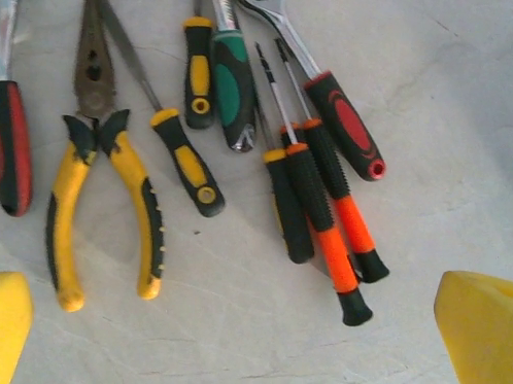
If this photo were mirrored side-to-side, on which side of centre would the pliers at <95, 77> be: right or left? -> right
When passing the yellow-and-black screwdriver at <198, 27> over to the pliers at <95, 77>, does the object travel rightward in the photo? -> no
